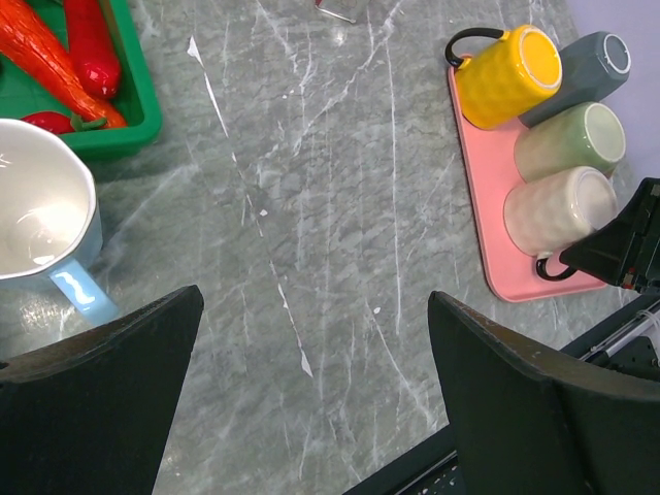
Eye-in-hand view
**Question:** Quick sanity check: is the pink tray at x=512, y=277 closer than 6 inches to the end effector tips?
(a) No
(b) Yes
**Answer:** (a)

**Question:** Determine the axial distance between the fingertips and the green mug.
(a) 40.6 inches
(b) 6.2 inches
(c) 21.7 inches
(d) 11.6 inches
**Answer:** (d)

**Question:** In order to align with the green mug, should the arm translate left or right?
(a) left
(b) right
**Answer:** (b)

